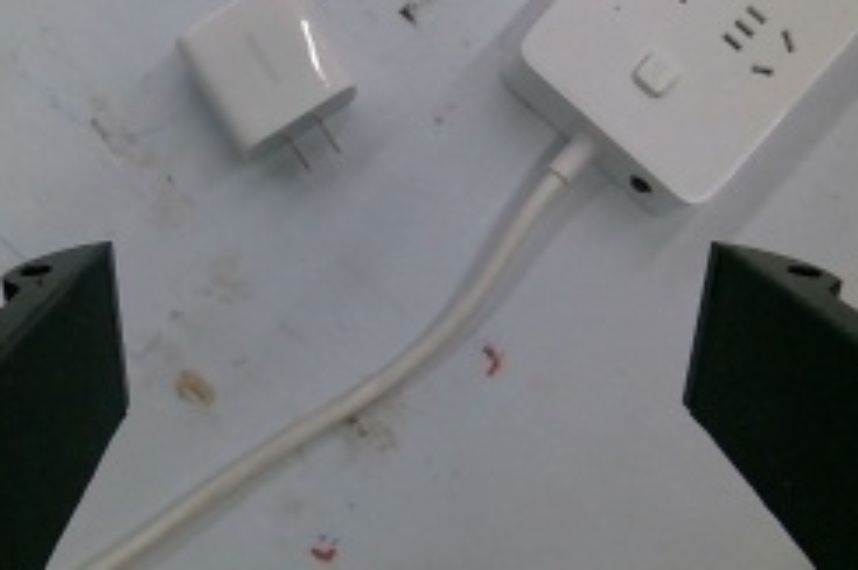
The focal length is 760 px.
Sorting detections by x descending, would the white charger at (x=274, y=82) come before or after an object sitting exactly at the image centre?
A: before B: after
B

In photo terms, if a rope tied to the white charger is pulled rightwards, does the white charger move toward the centre or away from the centre?
A: away from the centre B: toward the centre
B

